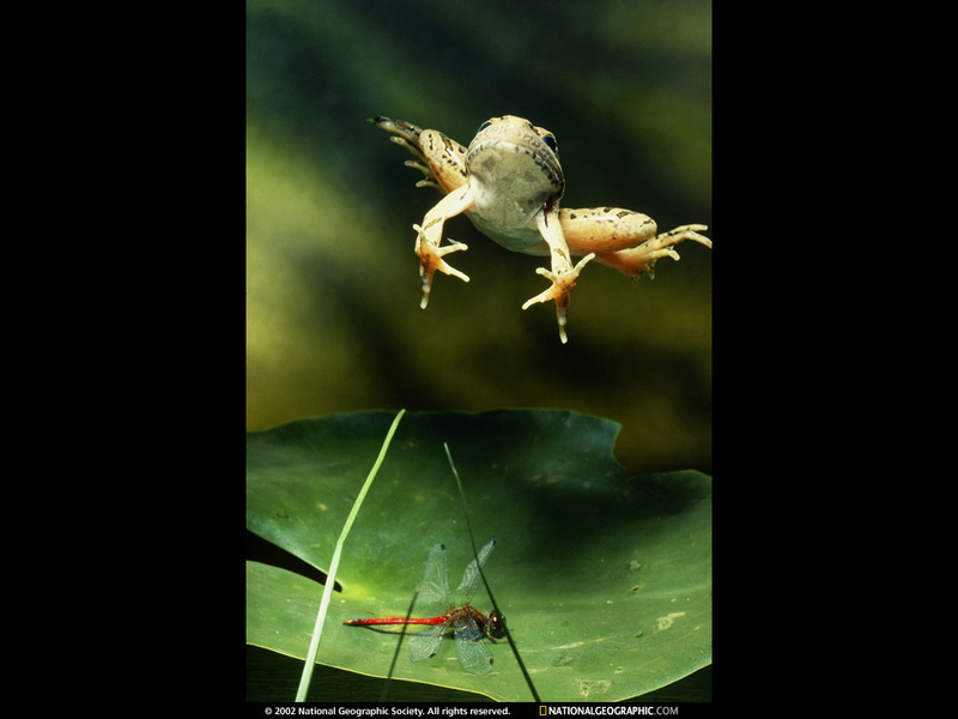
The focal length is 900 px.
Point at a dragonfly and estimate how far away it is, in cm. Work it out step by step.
Position in the image: (452, 615)
Edge pixels: (429, 553), (472, 672)
Apparent span = √((472 − 429)² + (672 − 553)²) = 127 px
Physical span ≈ 2.8 cm
Distance from the camera = focal length × physical span / apparent span = 900 × 2.8 / 127 = 19.8 cm
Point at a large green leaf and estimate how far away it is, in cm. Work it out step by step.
Position in the image: (545, 561)
Edge pixels: (247, 507), (710, 586)
Apparent span = √((710 − 247)² + (586 − 507)²) = 470 px
Physical span ≈ 12.3 cm
Distance from the camera = focal length × physical span / apparent span = 900 × 12.3 / 470 = 23.6 cm
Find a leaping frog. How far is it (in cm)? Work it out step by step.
Position in the image: (523, 206)
Edge pixels: (368, 120), (710, 247)
Apparent span = √((710 − 368)² + (247 − 120)²) = 365 px
Physical span ≈ 8.3 cm
Distance from the camera = focal length × physical span / apparent span = 900 × 8.3 / 365 = 20.5 cm
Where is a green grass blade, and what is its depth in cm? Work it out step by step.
Position in the image: (334, 566)
Edge pixels: (296, 700), (401, 410)
Apparent span = √((401 − 296)² + (700 − 410)²) = 308 px
Physical span ≈ 5.5 cm
Distance from the camera = focal length × physical span / apparent span = 900 × 5.5 / 308 = 16.1 cm
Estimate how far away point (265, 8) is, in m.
0.239
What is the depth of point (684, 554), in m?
0.222
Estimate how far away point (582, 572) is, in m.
0.227
